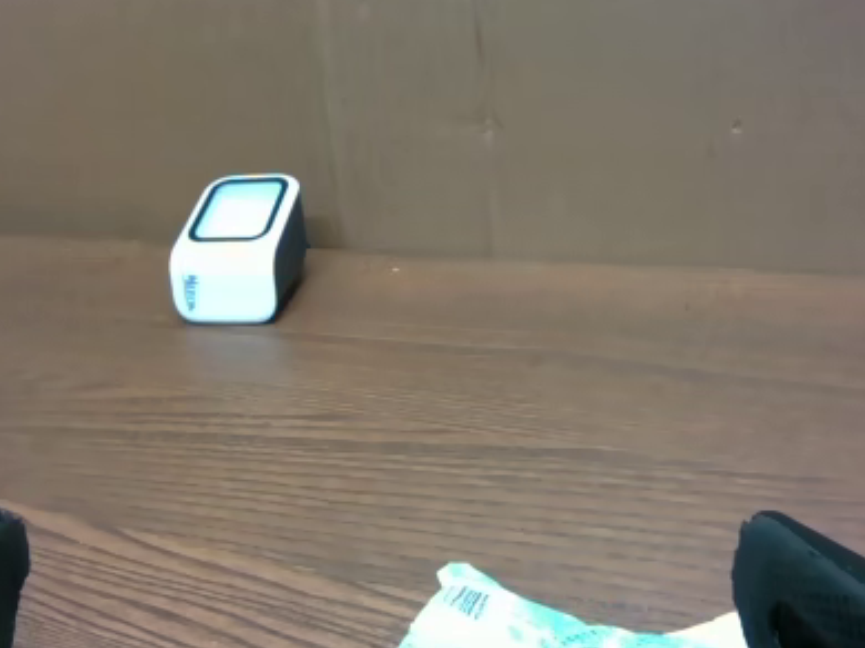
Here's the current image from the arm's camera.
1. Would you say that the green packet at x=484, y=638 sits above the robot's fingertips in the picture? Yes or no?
no
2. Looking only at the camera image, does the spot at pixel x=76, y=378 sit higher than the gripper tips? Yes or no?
yes
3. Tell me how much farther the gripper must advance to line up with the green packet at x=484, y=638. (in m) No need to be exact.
roughly 0.12 m
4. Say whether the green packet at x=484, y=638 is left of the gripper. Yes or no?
no
